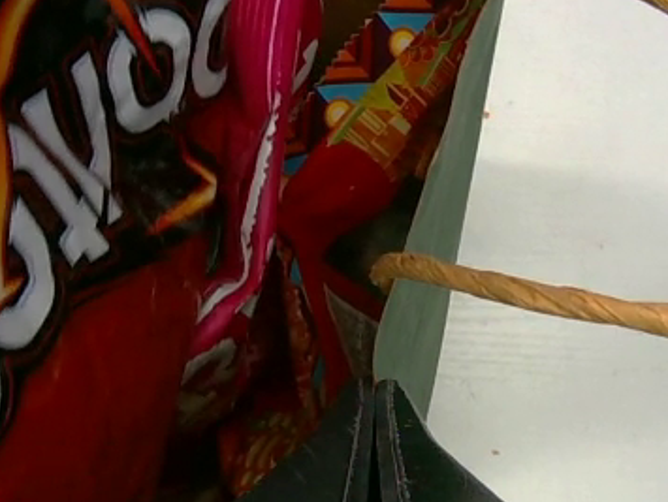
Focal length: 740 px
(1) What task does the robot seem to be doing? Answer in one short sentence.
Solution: It seems to be packing snack packages into a bag or taking them out of it.
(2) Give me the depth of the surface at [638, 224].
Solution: The depth is 410 millimetres.
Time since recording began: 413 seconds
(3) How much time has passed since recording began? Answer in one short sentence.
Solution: 413 seconds have passed since recording began.
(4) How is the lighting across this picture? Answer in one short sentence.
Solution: The right side is bright, while the packages on the left are in darker shadow.
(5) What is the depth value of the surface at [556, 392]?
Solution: Its depth is about 389 millimetres.
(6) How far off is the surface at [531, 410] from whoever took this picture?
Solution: 387 millimetres, roughly.
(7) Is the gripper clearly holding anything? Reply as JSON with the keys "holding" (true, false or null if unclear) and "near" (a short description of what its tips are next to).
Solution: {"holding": null, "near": "the thin grey-green edge of a bag or container with shiny snack packages inside"}
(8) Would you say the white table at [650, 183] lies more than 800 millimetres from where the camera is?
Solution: no
